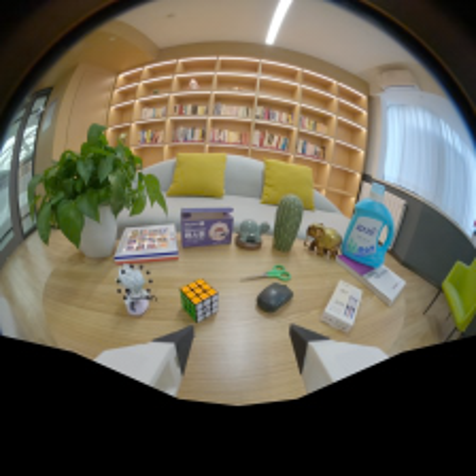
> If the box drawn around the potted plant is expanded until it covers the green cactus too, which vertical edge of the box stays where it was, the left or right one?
Left.
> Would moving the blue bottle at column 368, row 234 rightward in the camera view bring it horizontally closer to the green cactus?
No.
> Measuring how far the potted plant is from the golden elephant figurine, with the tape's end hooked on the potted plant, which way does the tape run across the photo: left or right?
Right.
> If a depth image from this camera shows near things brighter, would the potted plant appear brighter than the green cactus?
Yes.
